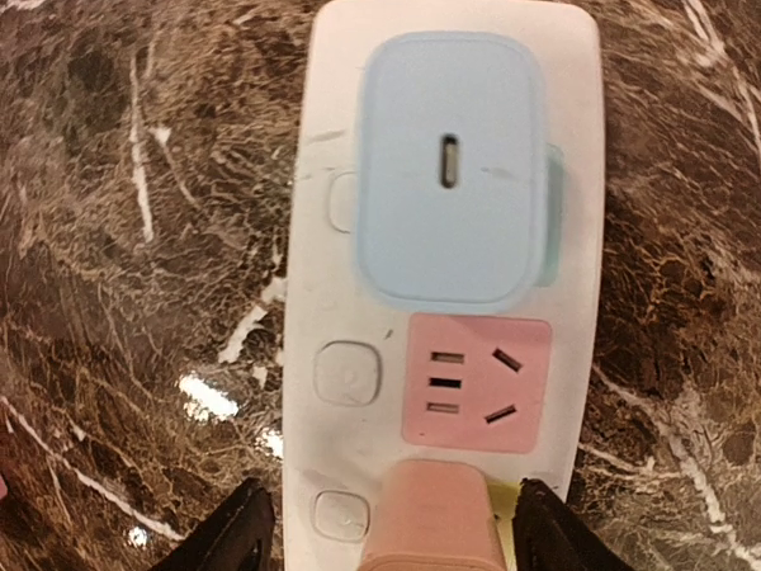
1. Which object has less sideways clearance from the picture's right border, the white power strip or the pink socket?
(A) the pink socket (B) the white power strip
(A)
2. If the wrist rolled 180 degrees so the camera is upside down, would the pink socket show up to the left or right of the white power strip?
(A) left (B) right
(A)
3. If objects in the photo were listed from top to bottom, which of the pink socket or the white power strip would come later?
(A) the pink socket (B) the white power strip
(A)
